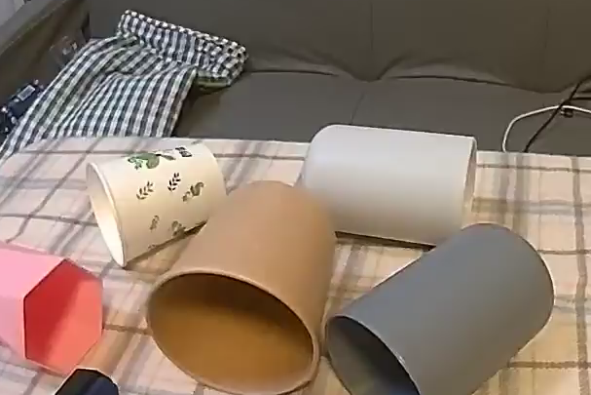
Input: If you guide a person sharing the camera's view toward the grey cup at x=414, y=347 by clock directions, with 12 straight ahead, is it closer to 9 o'clock or 3 o'clock?
Output: 3 o'clock
Input: The grey cup at x=414, y=347 sits toward which compass direction, east or west, if this photo was taken with the camera level and looking south?
Output: west
